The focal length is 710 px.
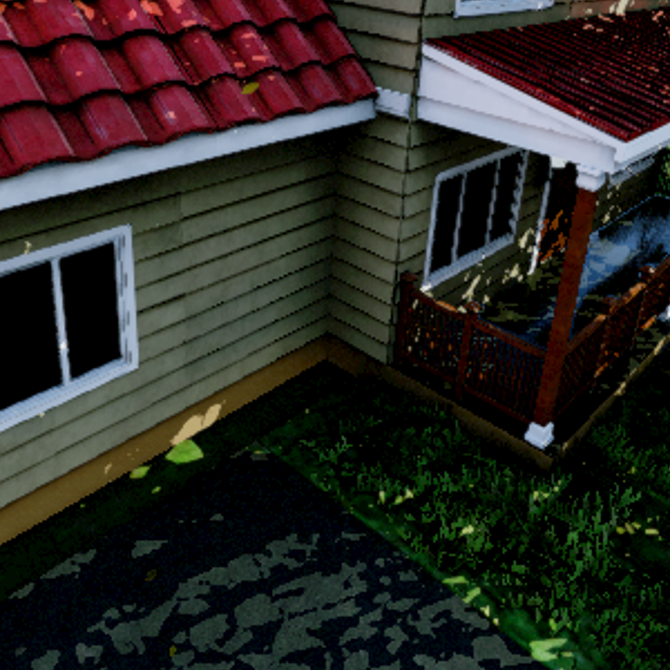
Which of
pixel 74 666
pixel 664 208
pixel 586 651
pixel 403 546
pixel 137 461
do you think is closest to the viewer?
pixel 74 666

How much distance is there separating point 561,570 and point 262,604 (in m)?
2.44

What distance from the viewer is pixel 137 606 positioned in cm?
590

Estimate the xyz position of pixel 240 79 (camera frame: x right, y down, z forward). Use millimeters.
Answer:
(-793, -2134, 5683)

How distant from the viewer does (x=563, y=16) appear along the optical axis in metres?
7.87

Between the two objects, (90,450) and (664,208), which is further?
(664,208)

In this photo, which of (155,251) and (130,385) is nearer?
(155,251)

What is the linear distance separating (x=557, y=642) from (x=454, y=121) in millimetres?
4263

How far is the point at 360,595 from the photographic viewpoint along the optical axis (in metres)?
6.09

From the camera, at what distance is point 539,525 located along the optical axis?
6785 millimetres

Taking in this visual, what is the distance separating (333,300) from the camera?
8.24 m

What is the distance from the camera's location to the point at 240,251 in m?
6.88

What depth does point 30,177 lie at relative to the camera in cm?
450

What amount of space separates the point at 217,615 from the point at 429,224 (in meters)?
4.06

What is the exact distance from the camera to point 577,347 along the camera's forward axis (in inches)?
277

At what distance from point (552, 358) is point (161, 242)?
3.62 metres

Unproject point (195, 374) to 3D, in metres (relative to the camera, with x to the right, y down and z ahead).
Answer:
(-1.34, 0.32, 7.16)

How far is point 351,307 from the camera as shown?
8077 mm

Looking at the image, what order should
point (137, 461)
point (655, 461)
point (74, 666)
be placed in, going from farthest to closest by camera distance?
1. point (655, 461)
2. point (137, 461)
3. point (74, 666)

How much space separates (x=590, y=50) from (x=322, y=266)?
3716mm

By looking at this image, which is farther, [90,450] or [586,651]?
[90,450]

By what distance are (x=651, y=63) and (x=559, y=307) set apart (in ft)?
10.2

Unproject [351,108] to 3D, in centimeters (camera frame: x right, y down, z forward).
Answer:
(16, -214, 645)
